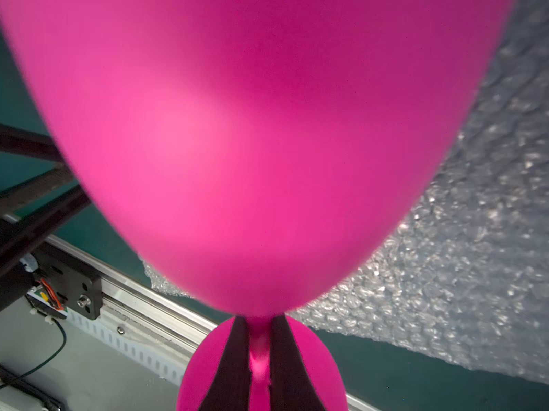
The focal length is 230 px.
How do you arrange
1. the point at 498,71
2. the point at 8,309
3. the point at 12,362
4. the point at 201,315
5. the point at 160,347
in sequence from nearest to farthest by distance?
the point at 498,71 < the point at 201,315 < the point at 160,347 < the point at 8,309 < the point at 12,362

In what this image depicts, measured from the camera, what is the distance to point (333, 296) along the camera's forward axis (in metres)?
0.16

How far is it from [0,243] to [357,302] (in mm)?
190

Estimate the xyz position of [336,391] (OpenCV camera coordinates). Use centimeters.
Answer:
(2.5, 7.1, 10.0)

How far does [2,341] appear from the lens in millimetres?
349

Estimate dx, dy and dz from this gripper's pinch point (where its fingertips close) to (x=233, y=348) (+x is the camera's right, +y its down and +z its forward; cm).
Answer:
(-0.4, -0.6, -2.3)

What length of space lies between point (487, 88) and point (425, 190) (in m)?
0.05

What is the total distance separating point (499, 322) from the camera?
144mm

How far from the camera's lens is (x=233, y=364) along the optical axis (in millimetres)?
67

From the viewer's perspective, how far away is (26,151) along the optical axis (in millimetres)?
91

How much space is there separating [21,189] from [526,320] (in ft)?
0.85

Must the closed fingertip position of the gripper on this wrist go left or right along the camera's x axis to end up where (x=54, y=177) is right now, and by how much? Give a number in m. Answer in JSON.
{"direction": "left", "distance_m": 0.099}

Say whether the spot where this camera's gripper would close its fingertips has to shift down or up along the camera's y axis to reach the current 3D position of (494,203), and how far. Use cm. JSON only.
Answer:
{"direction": "up", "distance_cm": 4.9}

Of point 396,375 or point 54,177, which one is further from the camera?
point 396,375

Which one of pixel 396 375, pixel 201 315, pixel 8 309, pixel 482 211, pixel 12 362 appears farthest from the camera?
pixel 12 362

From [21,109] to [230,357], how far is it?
230mm

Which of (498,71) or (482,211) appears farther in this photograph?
(482,211)

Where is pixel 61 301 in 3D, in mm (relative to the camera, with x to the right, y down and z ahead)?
(-236, 99, 236)

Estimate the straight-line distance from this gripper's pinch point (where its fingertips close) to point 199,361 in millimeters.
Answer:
30

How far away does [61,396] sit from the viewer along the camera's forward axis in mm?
375

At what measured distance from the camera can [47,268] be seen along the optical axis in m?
0.22

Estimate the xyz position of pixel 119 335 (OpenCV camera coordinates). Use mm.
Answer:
(-176, 138, 249)

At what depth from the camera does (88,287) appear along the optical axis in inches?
8.36

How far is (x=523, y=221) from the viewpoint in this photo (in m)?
0.12

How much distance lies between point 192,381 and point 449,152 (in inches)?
5.85

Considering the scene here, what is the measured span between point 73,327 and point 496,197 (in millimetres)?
412

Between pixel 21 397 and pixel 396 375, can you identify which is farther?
pixel 21 397
